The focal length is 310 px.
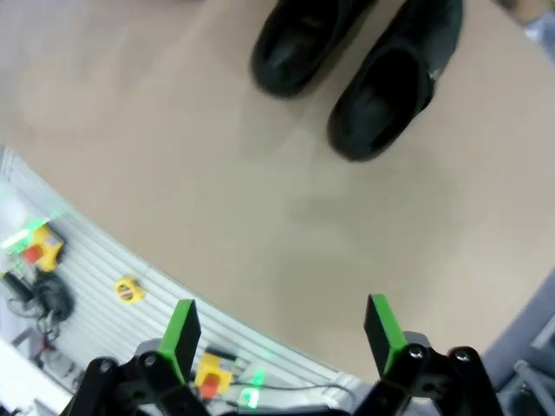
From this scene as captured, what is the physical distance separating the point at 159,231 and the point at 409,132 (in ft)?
1.196

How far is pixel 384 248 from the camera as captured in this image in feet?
1.329

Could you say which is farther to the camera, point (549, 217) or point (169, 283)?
point (169, 283)

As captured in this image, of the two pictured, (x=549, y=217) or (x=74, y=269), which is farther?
(x=74, y=269)

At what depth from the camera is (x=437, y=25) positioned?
0.272m

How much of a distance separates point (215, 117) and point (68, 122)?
25.1cm

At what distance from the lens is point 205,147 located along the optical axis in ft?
1.290

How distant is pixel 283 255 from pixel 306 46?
264mm

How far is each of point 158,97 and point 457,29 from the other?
0.392 meters

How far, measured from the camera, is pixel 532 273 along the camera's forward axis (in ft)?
1.278

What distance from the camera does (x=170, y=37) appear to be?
0.356m

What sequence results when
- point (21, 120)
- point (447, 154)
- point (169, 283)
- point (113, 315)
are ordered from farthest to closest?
point (113, 315) > point (169, 283) > point (21, 120) > point (447, 154)

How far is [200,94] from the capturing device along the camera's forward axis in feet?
1.230

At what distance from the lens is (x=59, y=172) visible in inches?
16.82

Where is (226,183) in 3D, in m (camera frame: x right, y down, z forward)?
(-0.065, -0.042, 0.403)

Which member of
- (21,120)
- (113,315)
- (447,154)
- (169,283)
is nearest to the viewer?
(447,154)

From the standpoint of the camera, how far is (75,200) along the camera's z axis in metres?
0.437

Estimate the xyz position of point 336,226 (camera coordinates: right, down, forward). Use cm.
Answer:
(7.6, 1.4, 40.4)

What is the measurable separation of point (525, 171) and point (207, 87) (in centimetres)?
45.5

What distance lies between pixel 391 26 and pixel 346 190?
0.680 feet

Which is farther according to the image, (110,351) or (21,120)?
(110,351)

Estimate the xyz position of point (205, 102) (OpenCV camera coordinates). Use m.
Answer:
(-0.091, -0.144, 0.377)

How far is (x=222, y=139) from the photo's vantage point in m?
0.388
